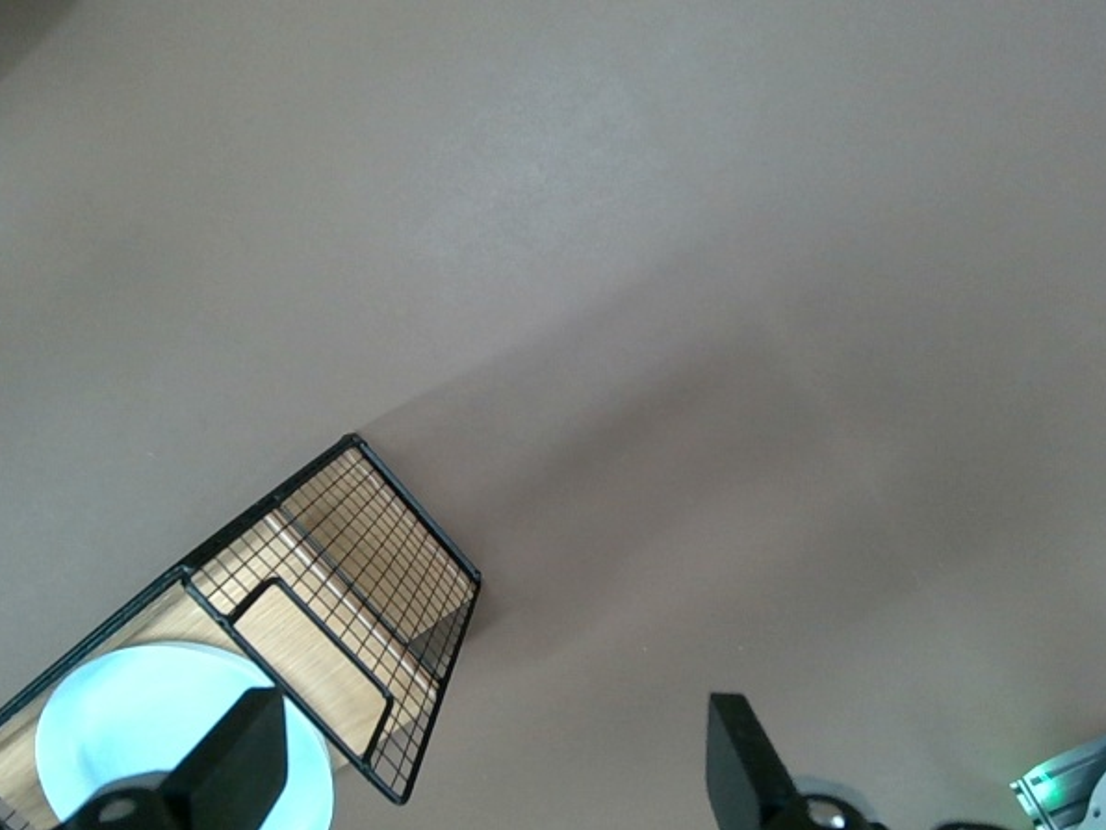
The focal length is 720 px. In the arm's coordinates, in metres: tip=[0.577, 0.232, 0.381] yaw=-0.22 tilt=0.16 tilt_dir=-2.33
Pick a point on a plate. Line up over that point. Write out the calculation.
Plate: pixel (128, 713)
Spot straight below the gripper: (574, 399)
Error right in the image ≈ -0.267 m
Error up in the image ≈ -0.166 m
Image right, in the arm's axes = (cos(yaw), sin(yaw)) = (cos(-0.22), sin(-0.22)) = (0.976, -0.218)
Image up, in the arm's axes = (-sin(yaw), cos(yaw)) = (0.218, 0.976)
Move = error right × image right + error up × image up = -0.267 × (0.976, -0.218) + (-0.166) × (0.218, 0.976) = (-0.297, -0.104) m
Target = tip + move = (0.577, 0.232) + (-0.297, -0.104) = (0.280, 0.128) m
Length of the move = √((-0.297)² + (-0.104)²) = 0.315 m
Lined up before moving (within 0.02 m)? 0.315 ≥ 0.02, so no
